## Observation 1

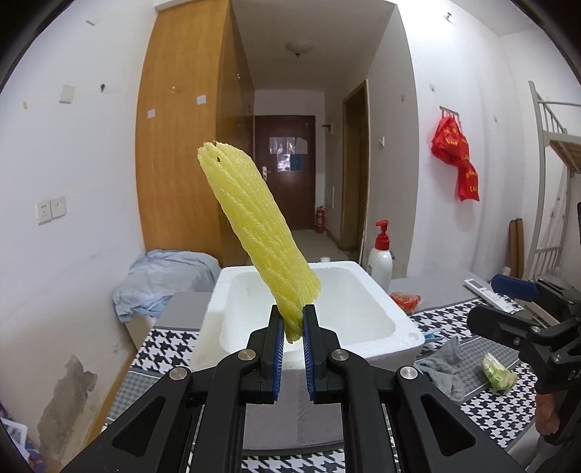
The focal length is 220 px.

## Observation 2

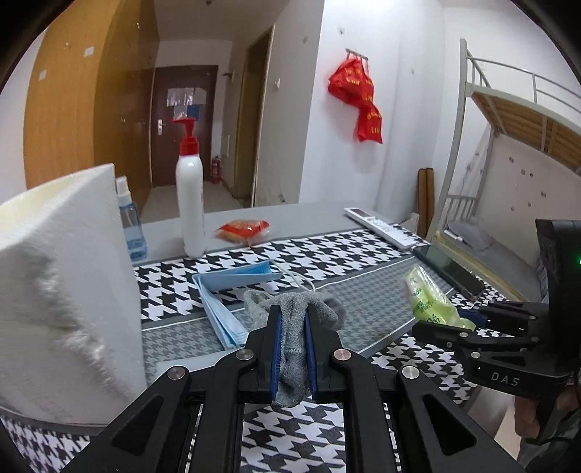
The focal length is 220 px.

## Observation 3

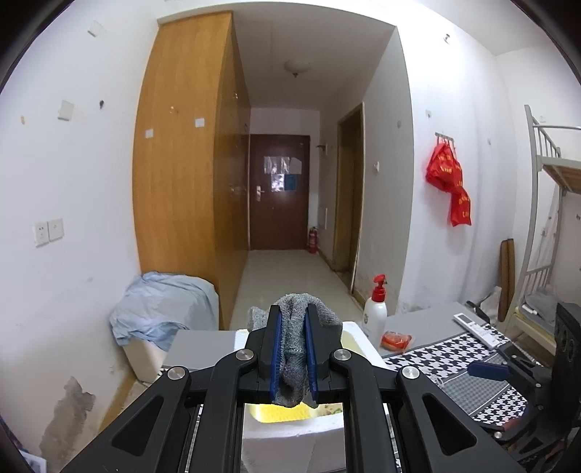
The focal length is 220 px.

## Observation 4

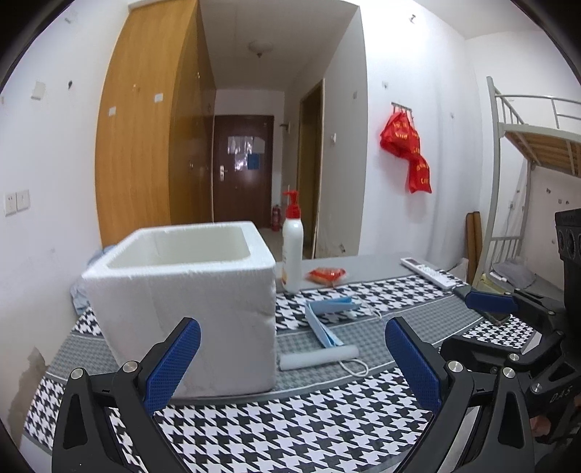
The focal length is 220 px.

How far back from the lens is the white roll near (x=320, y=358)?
26.8 cm
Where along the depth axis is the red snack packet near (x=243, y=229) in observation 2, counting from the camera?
35.7 cm
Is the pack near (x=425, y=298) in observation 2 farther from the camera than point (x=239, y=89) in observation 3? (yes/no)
No
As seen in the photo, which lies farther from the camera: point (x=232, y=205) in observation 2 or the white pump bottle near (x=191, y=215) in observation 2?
Point (x=232, y=205) in observation 2
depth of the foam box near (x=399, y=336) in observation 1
15.2 cm
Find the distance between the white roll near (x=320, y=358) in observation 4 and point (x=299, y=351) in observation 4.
3.7 cm
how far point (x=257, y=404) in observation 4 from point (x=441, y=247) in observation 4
213.2 cm
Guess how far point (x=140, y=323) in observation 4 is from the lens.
15.2 cm
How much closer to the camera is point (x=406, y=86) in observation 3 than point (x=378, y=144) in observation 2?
39.0 cm
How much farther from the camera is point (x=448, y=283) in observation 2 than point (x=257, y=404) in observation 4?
11.2 cm
